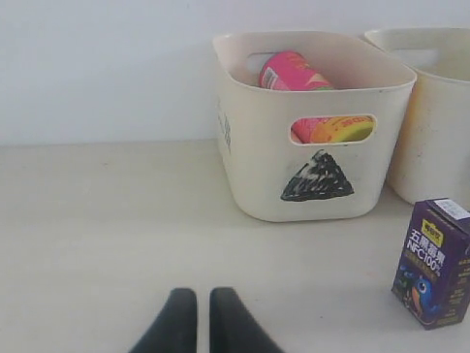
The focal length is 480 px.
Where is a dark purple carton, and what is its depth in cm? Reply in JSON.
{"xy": [447, 244], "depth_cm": 33.9}
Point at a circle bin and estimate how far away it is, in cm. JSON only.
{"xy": [283, 179], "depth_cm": 46.4}
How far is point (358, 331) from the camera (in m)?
0.372
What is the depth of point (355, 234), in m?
0.485
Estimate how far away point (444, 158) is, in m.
0.474
